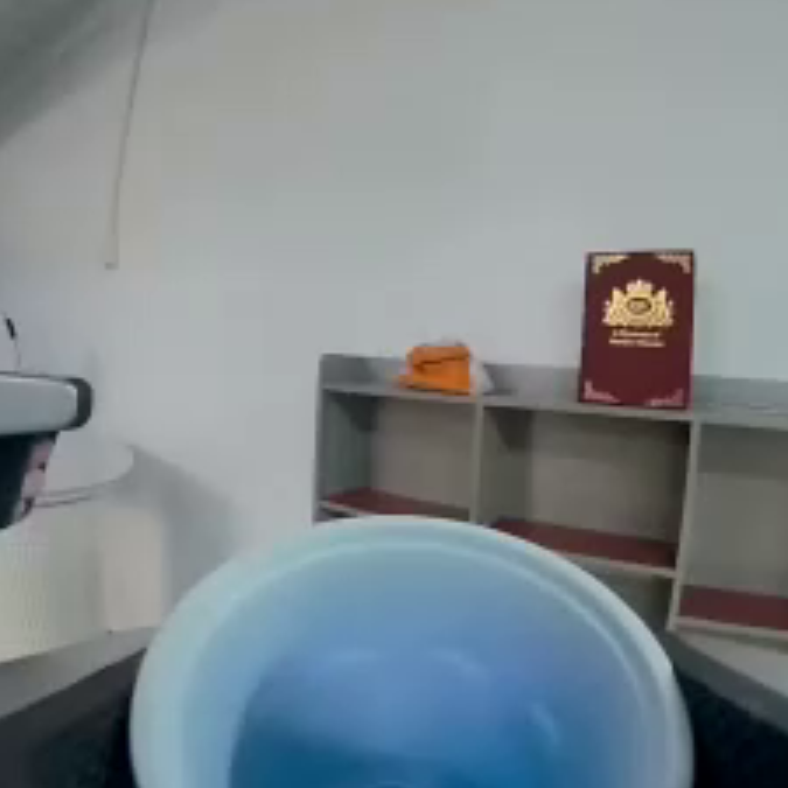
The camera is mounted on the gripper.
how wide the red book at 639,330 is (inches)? ~6.3 in.
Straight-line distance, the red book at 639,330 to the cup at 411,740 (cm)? ~70.4 cm.
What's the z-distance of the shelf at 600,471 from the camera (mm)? ~843 mm.
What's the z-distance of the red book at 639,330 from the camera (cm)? ~72.1 cm.
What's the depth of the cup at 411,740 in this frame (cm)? ~10.0 cm.
